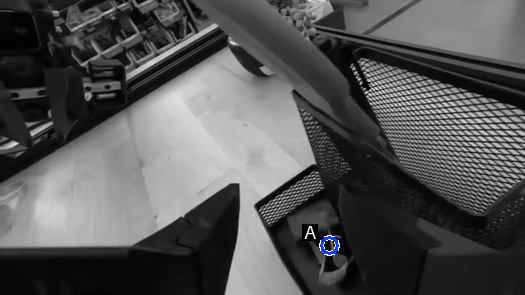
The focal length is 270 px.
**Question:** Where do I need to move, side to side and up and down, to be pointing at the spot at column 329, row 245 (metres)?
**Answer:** 0.031 metres to the right and 0.062 metres down.

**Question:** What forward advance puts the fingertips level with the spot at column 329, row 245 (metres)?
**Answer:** 0.042 metres.

